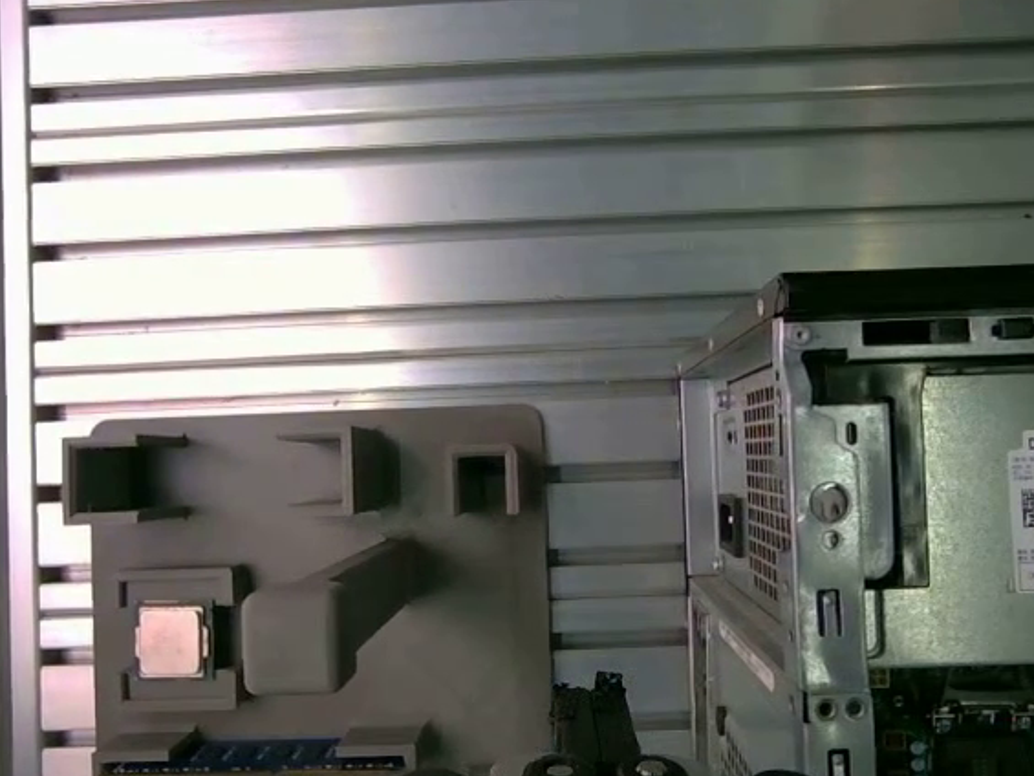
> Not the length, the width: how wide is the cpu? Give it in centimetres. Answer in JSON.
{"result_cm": 3.3}
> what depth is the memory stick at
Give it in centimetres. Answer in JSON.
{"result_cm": 32.5}
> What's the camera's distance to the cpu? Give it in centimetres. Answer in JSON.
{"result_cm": 33.0}
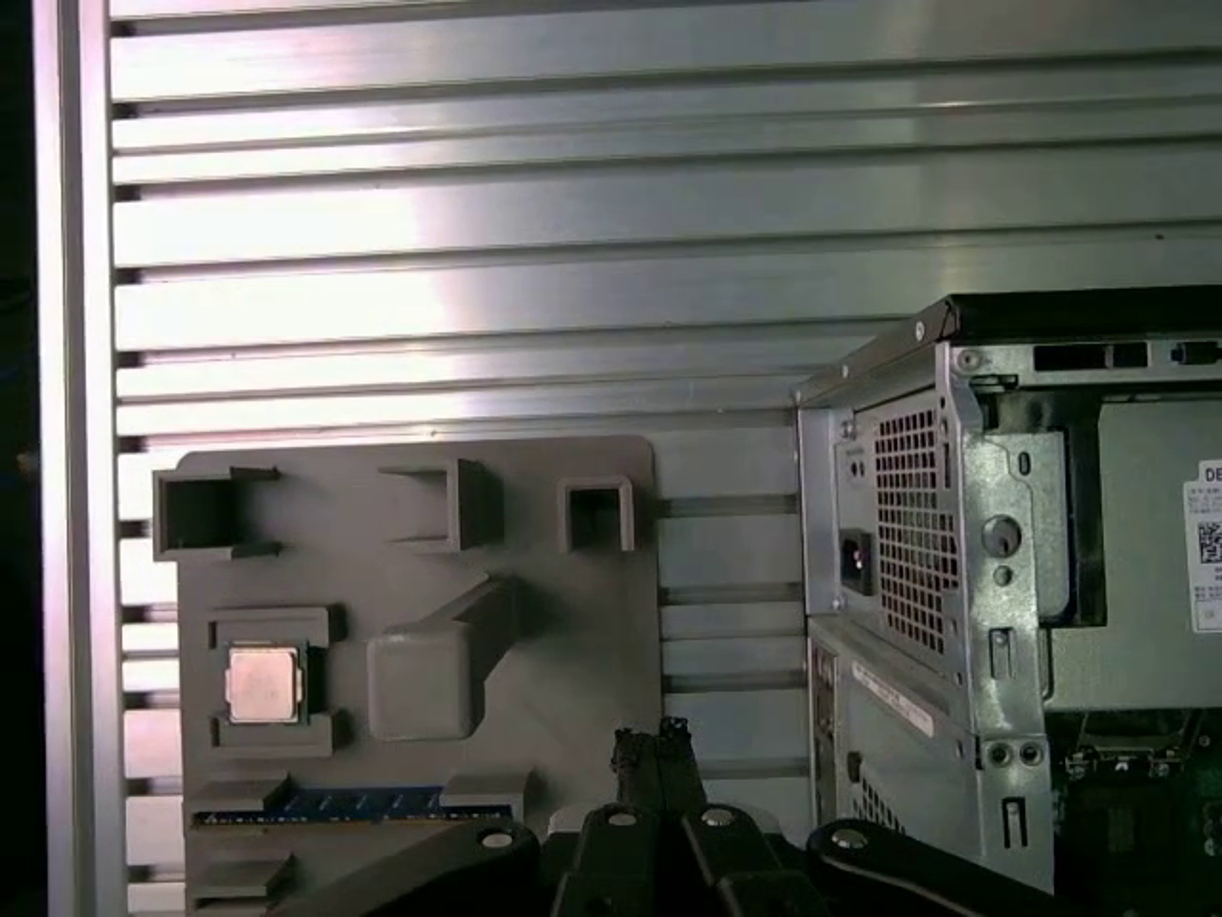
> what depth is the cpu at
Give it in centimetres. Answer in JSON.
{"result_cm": 32.8}
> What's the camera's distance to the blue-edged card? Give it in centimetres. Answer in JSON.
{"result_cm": 31.8}
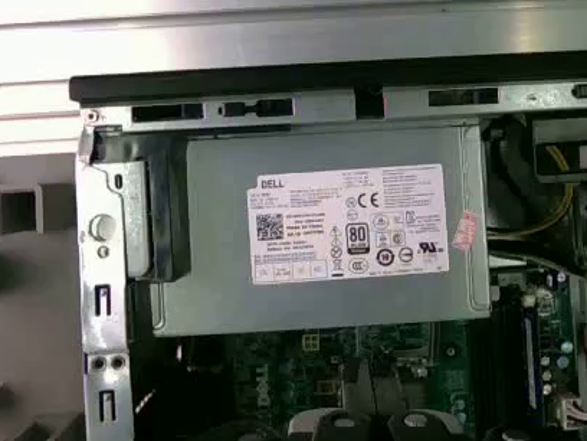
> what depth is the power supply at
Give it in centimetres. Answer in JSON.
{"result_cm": 22.3}
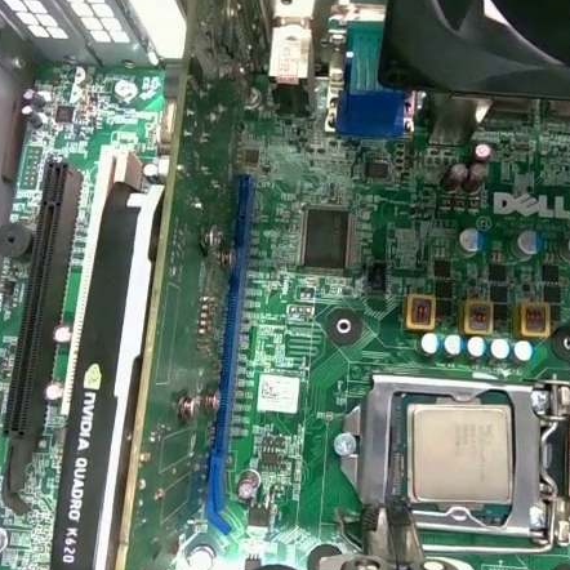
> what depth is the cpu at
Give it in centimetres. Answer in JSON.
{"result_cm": 15.9}
